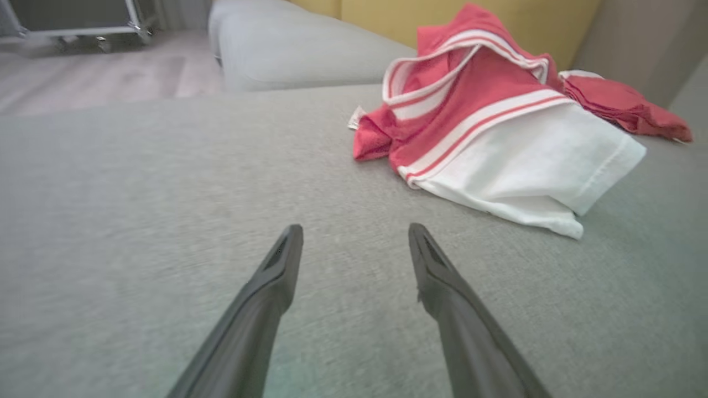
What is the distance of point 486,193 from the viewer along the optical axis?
193 mm

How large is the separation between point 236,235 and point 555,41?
89.5 cm

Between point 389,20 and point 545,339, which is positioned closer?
point 545,339

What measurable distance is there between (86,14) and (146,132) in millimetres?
2492

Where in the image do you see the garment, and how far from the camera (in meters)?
[497,122], 0.186 meters

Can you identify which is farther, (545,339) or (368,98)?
(368,98)

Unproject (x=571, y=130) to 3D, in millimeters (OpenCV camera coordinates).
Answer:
(149, -56, 181)

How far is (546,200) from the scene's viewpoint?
0.196 metres

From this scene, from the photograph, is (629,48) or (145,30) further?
(145,30)

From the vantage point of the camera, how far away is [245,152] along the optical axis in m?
0.216

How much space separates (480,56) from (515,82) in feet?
0.106

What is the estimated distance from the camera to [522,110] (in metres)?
0.185

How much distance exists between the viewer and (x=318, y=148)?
229mm

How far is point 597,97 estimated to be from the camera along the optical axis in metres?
0.403

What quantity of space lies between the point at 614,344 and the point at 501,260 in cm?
7.1

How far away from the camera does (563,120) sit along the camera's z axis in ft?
0.600

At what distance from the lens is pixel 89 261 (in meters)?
0.134

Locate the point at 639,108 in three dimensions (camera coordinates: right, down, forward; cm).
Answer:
(39.4, -14.3, 35.5)
